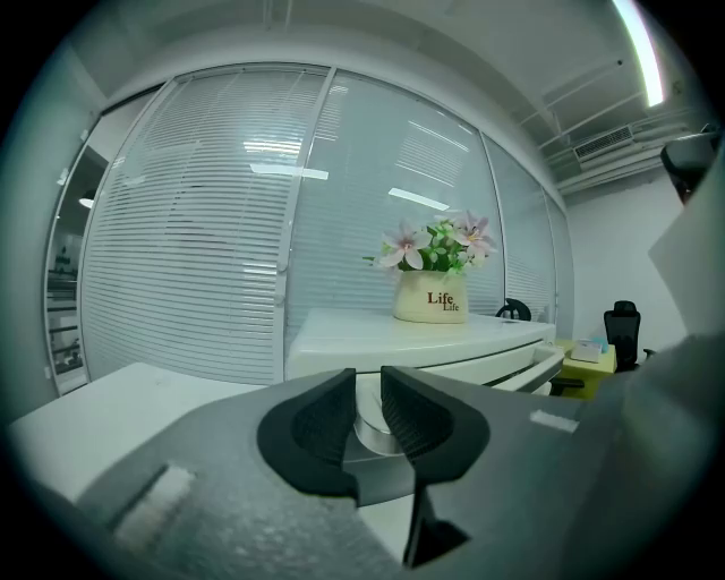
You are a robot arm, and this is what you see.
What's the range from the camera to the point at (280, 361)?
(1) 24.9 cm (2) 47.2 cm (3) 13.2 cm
2
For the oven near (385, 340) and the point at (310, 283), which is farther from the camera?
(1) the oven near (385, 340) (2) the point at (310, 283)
2
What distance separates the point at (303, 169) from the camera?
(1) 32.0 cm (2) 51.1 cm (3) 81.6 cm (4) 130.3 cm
2
